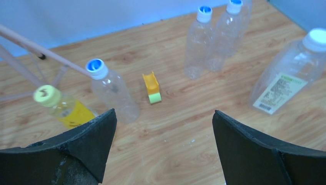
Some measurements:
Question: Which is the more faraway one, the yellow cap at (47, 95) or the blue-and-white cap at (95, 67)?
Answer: The blue-and-white cap.

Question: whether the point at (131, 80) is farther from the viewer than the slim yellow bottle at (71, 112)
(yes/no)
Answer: Yes.

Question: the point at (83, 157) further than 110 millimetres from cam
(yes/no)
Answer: No.

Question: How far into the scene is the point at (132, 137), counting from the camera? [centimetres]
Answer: 42.5 centimetres.

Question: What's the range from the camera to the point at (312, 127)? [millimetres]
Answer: 429 millimetres.

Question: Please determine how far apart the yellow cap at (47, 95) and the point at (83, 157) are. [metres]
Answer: 0.199 metres.

